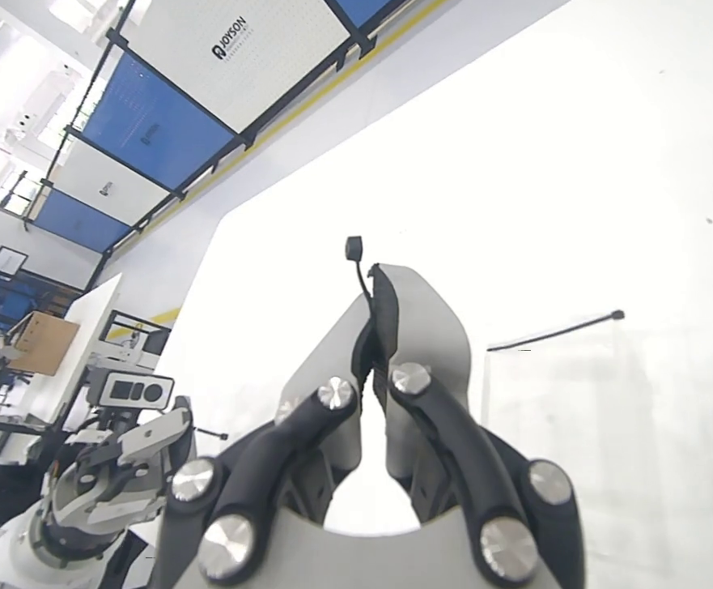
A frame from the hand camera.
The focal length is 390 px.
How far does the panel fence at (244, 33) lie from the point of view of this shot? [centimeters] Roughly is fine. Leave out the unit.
235
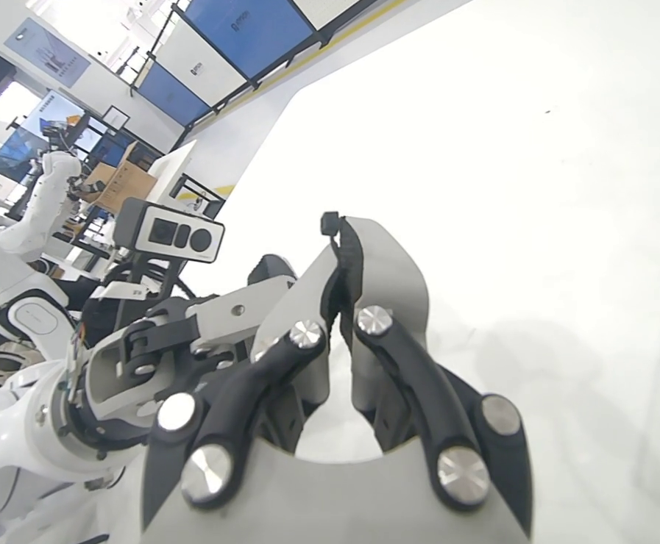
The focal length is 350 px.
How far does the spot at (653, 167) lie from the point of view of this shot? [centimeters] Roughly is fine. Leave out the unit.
17
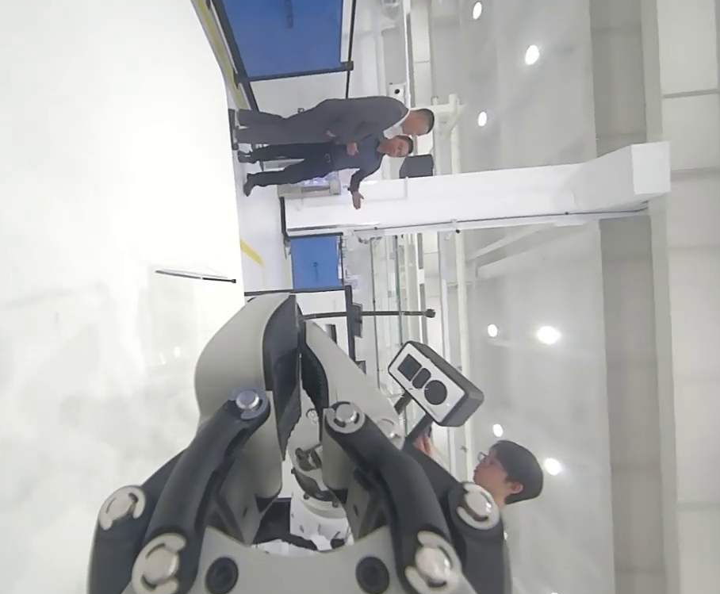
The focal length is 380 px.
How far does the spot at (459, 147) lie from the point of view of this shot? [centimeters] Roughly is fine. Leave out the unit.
422
